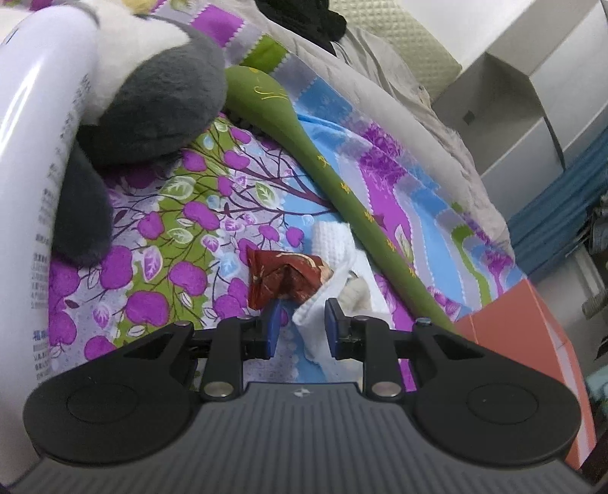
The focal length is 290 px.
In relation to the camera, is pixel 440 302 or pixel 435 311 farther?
pixel 440 302

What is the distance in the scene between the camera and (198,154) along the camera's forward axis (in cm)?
21.5

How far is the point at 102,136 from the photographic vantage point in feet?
0.385

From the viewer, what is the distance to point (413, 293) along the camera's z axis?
26.9cm

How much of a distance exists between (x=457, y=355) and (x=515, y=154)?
205.7cm

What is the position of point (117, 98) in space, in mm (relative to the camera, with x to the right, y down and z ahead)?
(-95, -72, 109)

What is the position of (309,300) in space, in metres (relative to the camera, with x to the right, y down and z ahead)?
(0.004, 0.037, 0.172)

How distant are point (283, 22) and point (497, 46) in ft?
5.538

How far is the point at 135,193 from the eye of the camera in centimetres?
16.0

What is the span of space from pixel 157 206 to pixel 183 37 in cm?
11.4

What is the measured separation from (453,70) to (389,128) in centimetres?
163.2

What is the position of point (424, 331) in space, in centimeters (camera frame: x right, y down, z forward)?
(4.1, 3.1, 8.7)

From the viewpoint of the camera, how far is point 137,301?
5.23 inches

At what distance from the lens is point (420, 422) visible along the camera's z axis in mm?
45

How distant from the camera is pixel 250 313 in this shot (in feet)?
0.553

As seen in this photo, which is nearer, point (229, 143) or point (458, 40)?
point (229, 143)

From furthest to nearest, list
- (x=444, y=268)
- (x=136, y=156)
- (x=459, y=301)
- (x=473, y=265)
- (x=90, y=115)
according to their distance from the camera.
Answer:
(x=473, y=265) → (x=444, y=268) → (x=459, y=301) → (x=136, y=156) → (x=90, y=115)

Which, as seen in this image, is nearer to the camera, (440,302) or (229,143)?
(229,143)

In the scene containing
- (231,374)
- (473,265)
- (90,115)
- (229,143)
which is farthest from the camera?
(473,265)

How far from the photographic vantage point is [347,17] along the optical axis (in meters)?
1.235

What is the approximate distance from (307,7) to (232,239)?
73.2 centimetres

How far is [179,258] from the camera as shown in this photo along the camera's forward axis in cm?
16.2

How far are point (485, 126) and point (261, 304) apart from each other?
2.190 metres
